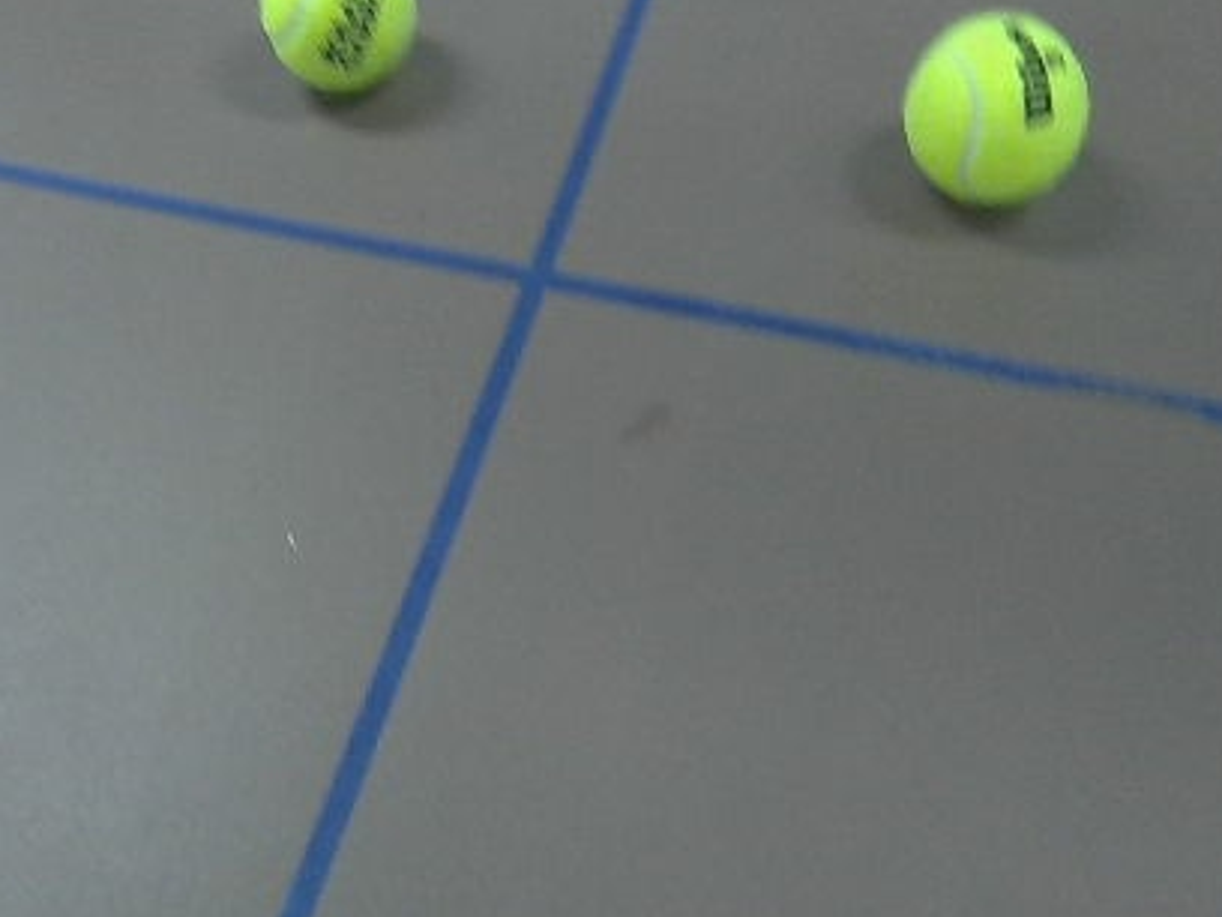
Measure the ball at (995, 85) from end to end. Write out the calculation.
Physical size ≈ 7.2 cm
Opposite edges: (995, 10), (995, 205)
Apparent size = 205 − 10 = 195 px
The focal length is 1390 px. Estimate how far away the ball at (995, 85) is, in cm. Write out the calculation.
Distance from the camera = focal length × physical size ÷ apparent size = 1390 × 7.2 ÷ 195 = 51.3 cm
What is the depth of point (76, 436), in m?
0.531
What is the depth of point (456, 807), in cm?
43.3
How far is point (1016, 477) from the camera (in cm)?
47.6
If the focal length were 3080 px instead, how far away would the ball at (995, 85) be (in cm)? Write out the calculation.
Distance from the camera = focal length × physical size ÷ apparent size = 3080 × 7.2 ÷ 195 = 113.7 cm
